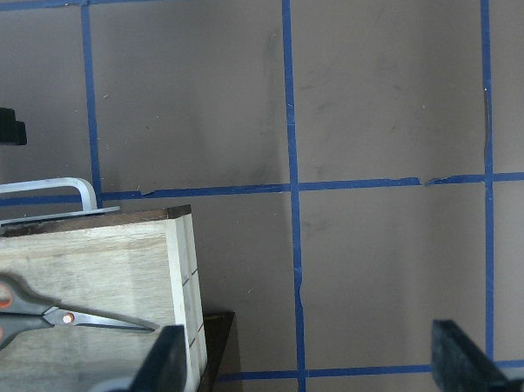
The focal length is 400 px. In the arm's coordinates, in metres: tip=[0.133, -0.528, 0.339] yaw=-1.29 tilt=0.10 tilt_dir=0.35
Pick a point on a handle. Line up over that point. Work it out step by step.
Handle: at (10, 324)
Where the gripper would land: (290, 229)
Gap right in the picture ~ -0.266 m
Gap up in the picture ~ -0.070 m
Picture right, in the arm's axes = (cos(yaw), sin(yaw)) = (cos(-1.29), sin(-1.29)) = (0.277, -0.961)
Picture up, in the arm's axes = (-sin(yaw), cos(yaw)) = (0.961, 0.277)
Move = gap right * picture right + gap up * picture up = -0.266 * (0.277, -0.961) + (-0.070) * (0.961, 0.277) = (-0.141, 0.236) m
New position = tip + move = (0.133, -0.528) + (-0.141, 0.236) = (-0.008, -0.292) m
Distance to move = sqrt((-0.141)**2 + 0.236**2) = 0.275 m
Lined up before the move (within 0.02 m)? 0.275 >= 0.02, so no
